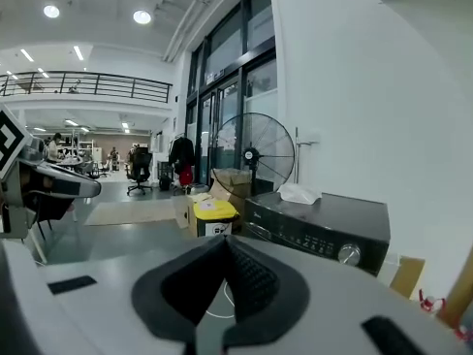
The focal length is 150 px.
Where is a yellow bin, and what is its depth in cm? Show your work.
Position in the image: (215, 216)
Endpoints: (196, 219), (237, 214)
Apparent size = sqrt((237 - 196)^2 + (219 - 214)^2) = 41 px
True size: about 36.7 cm
Depth = focal length * true size / apparent size = 150 * 36.7 / 41 = 134.3 cm
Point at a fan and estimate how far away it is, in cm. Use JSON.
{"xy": [254, 163], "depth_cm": 133.5}
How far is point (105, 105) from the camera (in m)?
3.971
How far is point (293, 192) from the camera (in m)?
0.665
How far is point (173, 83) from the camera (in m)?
5.139
